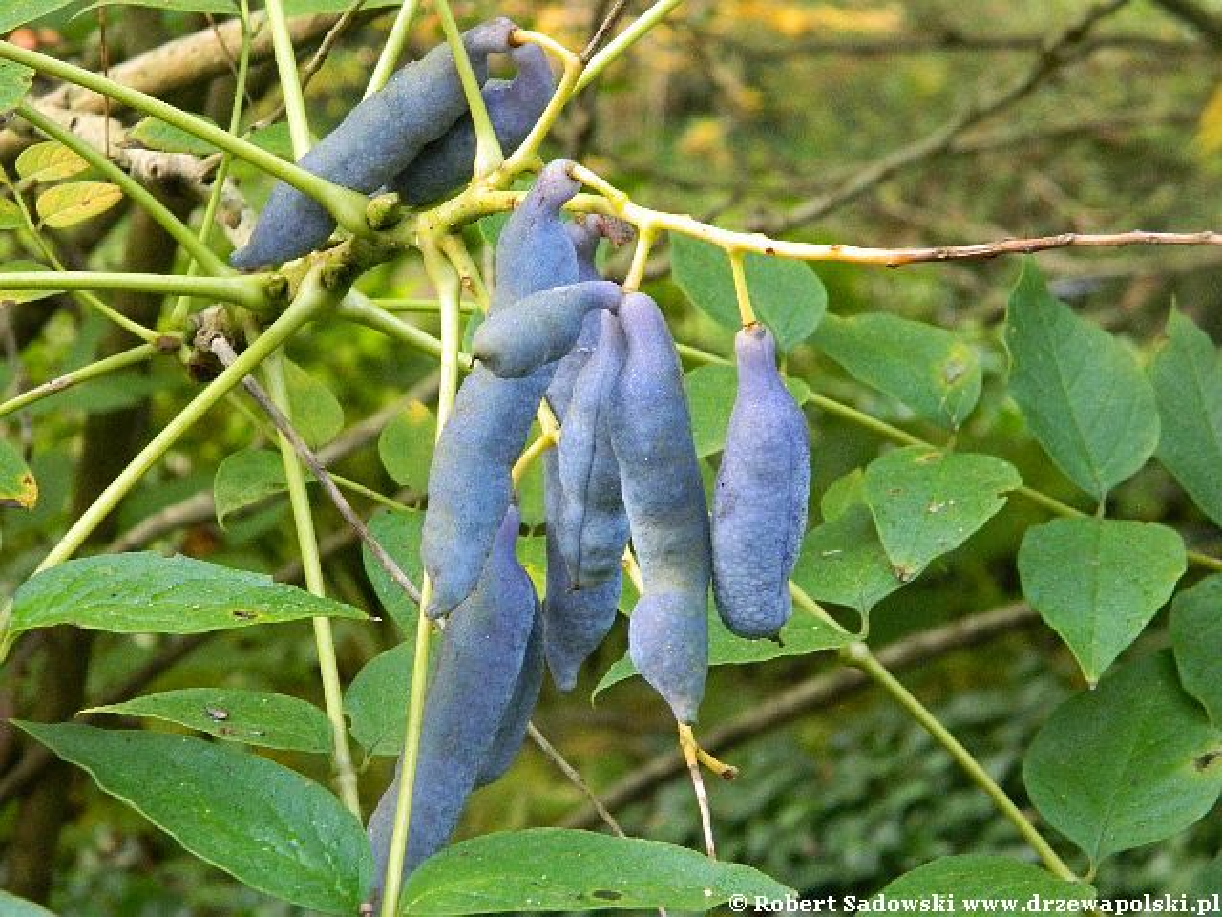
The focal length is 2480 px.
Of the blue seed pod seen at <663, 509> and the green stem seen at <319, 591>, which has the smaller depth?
the blue seed pod
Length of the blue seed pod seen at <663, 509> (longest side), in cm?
8.6 cm
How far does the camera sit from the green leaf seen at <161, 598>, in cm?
52.9 cm
